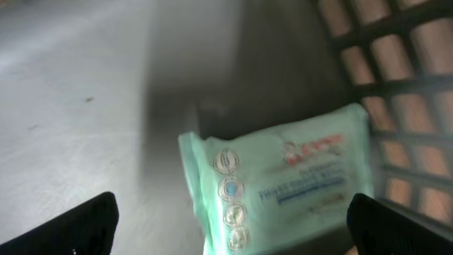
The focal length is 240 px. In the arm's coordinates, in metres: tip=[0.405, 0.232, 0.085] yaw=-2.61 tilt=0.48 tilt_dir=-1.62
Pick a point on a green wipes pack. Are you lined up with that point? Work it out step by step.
Green wipes pack: at (275, 179)
Where the gripper would land: (210, 178)
Error right in the image ≈ 0.037 m
Error up in the image ≈ -0.002 m
Image right, in the arm's axes = (cos(yaw), sin(yaw)) = (cos(-2.61), sin(-2.61)) = (-0.862, -0.507)
Image up, in the arm's axes = (-sin(yaw), cos(yaw)) = (0.507, -0.862)
Move = error right × image right + error up × image up = 0.037 × (-0.862, -0.507) + (-0.002) × (0.507, -0.862) = (-0.033, -0.017) m
Target = tip + move = (0.405, 0.232) + (-0.033, -0.017) = (0.372, 0.215) m
Distance to move = √((-0.033)² + (-0.017)²) = 0.037 m
Lined up (within 0.02 m)? 0.037 ≥ 0.02, so no
